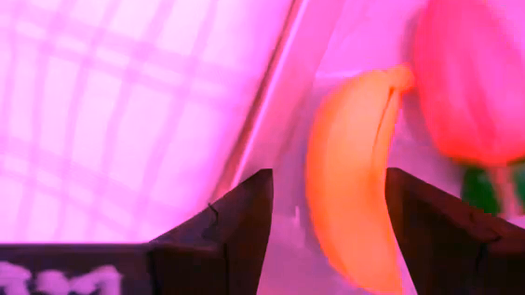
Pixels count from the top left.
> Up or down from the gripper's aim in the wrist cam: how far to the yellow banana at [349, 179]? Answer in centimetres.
up: 0.3 centimeters
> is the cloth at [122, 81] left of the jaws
yes
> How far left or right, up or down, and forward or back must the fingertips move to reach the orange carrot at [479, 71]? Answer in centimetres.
right: 4.9 centimeters, up: 3.9 centimeters and forward: 0.3 centimeters
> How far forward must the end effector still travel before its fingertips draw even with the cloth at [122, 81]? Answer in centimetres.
about 2.9 centimeters
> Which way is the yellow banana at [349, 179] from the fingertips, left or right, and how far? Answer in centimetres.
right: 0.7 centimeters
